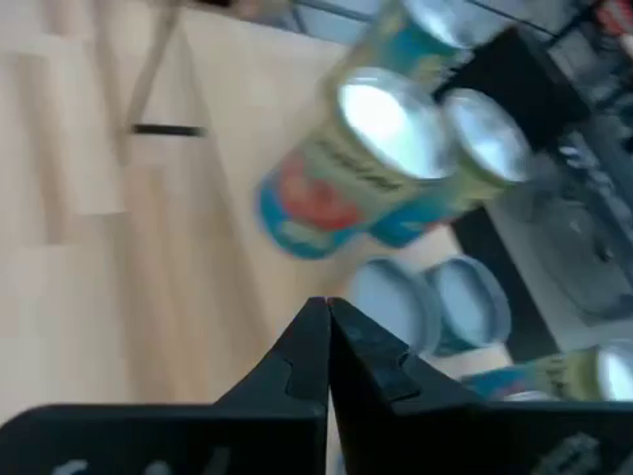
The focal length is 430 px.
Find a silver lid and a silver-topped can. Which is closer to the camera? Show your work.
Silver lid: pixel (391, 116), depth: about 21.7 cm
Silver-topped can: pixel (417, 38), depth: about 29.6 cm
Comparison: 21.7 < 29.6
Closer to the camera: silver lid
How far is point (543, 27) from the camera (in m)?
3.141
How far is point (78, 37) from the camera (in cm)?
44.3
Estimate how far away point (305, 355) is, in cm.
7.4
